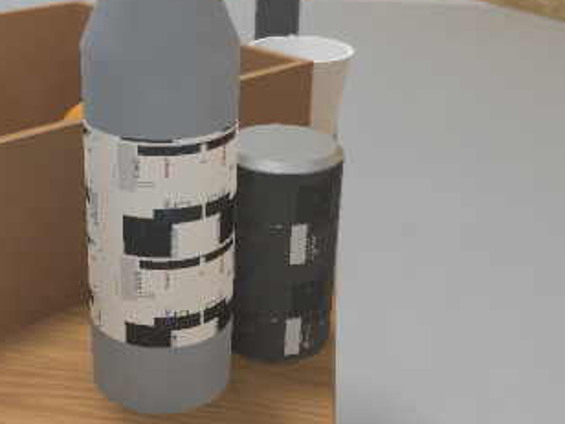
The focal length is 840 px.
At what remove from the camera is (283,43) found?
2.539 ft

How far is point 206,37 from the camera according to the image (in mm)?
365

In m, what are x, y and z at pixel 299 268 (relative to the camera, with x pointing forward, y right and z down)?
(0.454, 0.009, 0.030)

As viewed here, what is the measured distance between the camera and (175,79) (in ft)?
1.185

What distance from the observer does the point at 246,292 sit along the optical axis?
462mm

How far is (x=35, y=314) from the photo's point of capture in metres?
0.499

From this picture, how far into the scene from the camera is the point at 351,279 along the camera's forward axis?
1.980 meters

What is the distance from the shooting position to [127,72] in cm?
35.9

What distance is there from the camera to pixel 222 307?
17.01 inches

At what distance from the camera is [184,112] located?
1.211 ft
